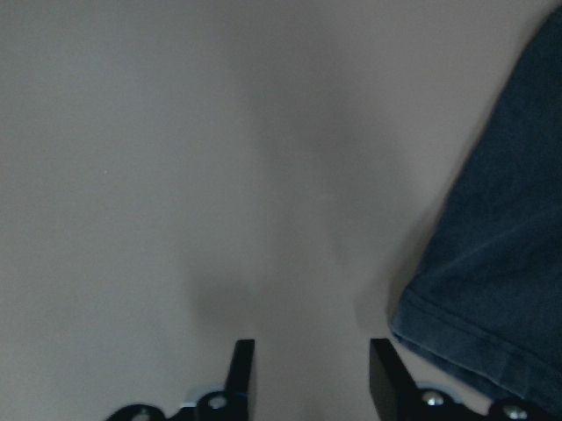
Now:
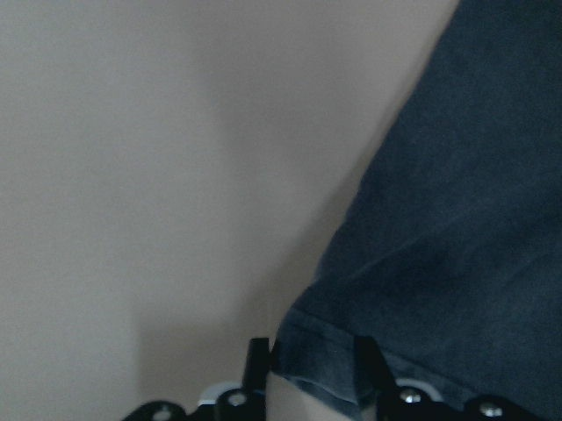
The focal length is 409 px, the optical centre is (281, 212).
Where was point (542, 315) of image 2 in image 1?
out of view
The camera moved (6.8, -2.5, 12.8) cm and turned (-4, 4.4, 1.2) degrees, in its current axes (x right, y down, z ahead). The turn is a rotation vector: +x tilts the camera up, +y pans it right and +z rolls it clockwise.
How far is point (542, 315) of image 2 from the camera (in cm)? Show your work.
Match in image 1: out of view, so can't triangulate
Depth by eye ≈ 18.0 cm
